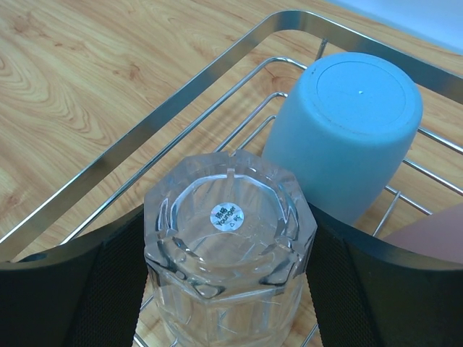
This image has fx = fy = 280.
From the end effector fingertips to the blue cup at (347, 130) it is 7.3 cm.
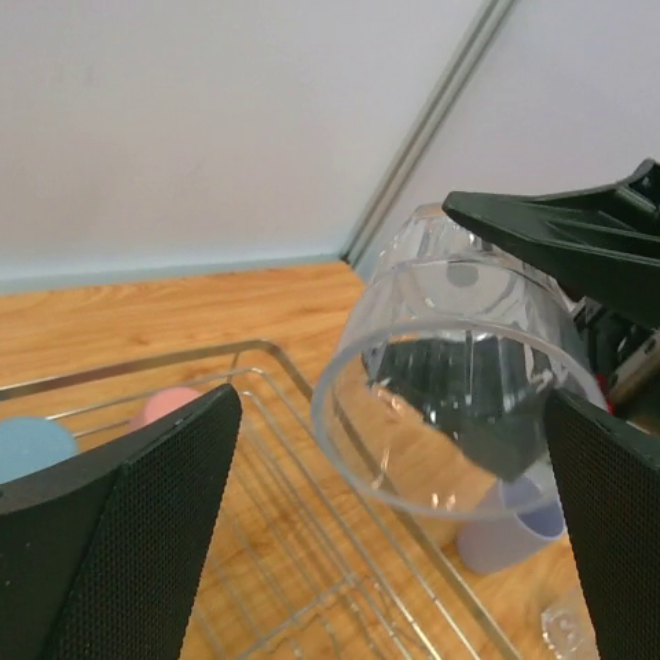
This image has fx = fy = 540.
From the end effector fingertips to the lavender cup at (510, 530) it is 41.5 cm.
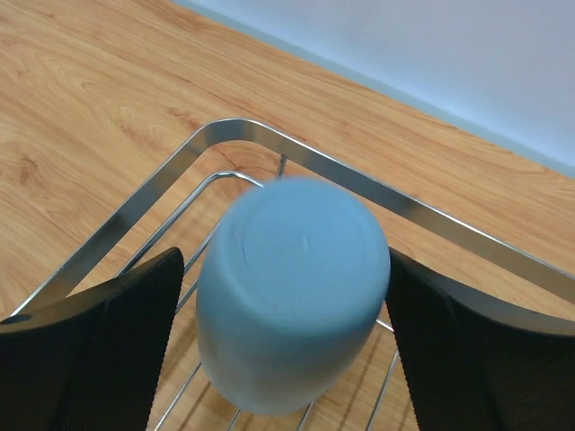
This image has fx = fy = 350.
From the end effector fingertips to the blue cup at (292, 306) it is 5.8 cm.
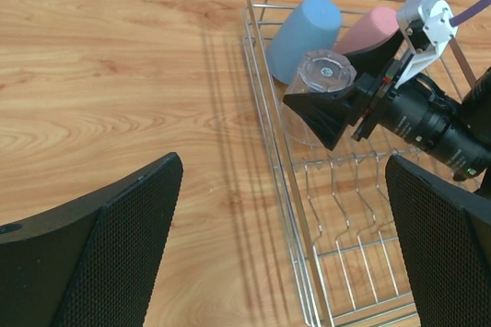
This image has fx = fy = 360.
From the end effector fingertips to the pink cup at (370, 33) it is 34.1 cm.
